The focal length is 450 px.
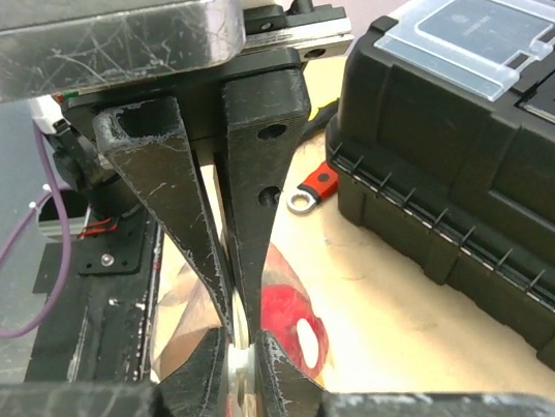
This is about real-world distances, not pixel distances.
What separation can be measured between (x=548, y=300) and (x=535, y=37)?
19.6 cm

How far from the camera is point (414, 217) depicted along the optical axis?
1.243ft

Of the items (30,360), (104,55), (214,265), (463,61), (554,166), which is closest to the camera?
(104,55)

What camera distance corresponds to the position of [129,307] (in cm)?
45.1

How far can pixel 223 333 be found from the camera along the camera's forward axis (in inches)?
5.07

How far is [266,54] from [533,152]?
9.62 inches

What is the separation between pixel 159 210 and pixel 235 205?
24 mm

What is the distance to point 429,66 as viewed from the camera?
338 mm

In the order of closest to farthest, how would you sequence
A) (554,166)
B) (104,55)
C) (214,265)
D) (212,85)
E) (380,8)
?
1. (104,55)
2. (212,85)
3. (214,265)
4. (554,166)
5. (380,8)

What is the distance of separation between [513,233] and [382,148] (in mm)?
122

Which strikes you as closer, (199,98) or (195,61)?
(195,61)

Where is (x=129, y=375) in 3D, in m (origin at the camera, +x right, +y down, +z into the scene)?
(-0.140, 0.156, 0.407)

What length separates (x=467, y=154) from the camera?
0.330 metres

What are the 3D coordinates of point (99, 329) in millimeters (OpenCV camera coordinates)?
(-180, 122, 437)

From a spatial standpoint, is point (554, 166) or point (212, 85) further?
point (554, 166)

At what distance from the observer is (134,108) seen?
4.33 inches

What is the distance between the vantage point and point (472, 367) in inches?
15.85

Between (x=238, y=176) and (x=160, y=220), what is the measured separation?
29mm

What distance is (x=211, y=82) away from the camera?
113mm

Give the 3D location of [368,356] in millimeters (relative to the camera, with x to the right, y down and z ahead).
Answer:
(83, 136, 414)

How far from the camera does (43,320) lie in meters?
0.443

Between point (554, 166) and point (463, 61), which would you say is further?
point (463, 61)

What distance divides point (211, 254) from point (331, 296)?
31.7cm
